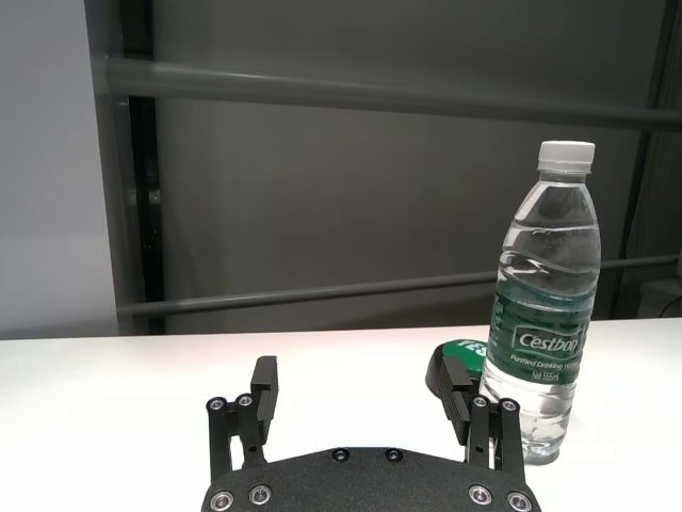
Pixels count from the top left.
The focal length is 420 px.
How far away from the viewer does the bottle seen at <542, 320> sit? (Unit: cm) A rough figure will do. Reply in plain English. 28 cm from the camera.
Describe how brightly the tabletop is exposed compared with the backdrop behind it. The tabletop is very bright and nearly washed out, while the backdrop is much darker.
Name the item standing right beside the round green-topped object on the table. A clear plastic water bottle
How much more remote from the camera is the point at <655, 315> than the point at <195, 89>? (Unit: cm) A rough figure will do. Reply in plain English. The point at <655, 315> is 39 cm farther back.
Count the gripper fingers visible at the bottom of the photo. There are two gripper fingers.
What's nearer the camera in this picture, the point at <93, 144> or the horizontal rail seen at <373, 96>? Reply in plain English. The point at <93, 144> is closer to the camera.
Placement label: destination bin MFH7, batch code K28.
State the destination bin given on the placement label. The destination bin is MFH7.
